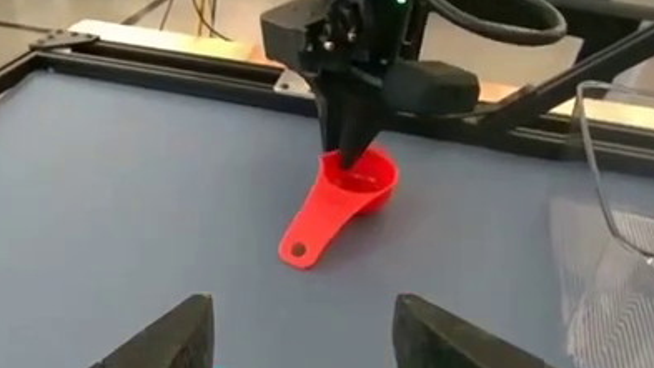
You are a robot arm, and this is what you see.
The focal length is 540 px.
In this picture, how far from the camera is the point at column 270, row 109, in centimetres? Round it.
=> 57 centimetres
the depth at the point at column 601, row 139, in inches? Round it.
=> 22 inches
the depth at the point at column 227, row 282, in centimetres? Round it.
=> 35 centimetres
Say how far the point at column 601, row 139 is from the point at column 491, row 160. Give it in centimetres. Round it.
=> 10 centimetres
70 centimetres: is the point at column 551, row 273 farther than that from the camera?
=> no
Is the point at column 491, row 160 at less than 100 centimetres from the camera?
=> yes
